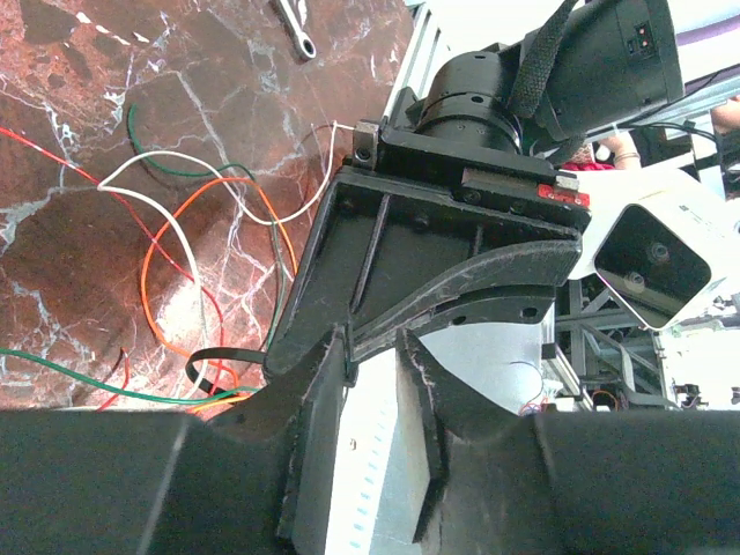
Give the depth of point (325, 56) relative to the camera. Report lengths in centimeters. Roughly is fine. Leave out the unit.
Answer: 42
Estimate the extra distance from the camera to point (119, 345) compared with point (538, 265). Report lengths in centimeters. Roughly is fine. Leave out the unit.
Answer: 6
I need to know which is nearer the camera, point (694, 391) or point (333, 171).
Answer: point (333, 171)
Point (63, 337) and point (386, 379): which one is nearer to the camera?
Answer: point (63, 337)
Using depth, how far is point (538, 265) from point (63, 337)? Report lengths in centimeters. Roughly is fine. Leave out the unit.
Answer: 21
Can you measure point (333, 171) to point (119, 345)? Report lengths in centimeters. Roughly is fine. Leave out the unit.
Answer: 23
